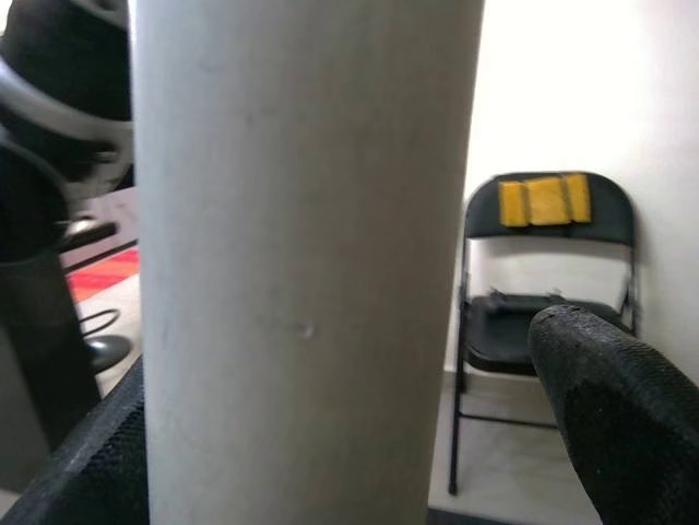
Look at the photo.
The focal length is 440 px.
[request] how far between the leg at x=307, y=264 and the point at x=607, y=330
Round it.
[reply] ~6 cm
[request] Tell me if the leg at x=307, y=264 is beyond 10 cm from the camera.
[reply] No
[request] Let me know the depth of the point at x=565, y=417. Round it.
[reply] ~8 cm
